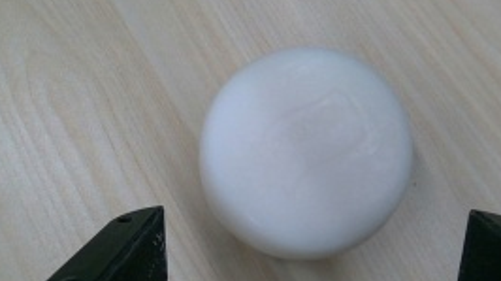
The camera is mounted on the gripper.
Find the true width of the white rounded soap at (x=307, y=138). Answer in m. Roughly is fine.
0.06 metres
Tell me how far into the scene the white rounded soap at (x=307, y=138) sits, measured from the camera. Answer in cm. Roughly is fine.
12 centimetres
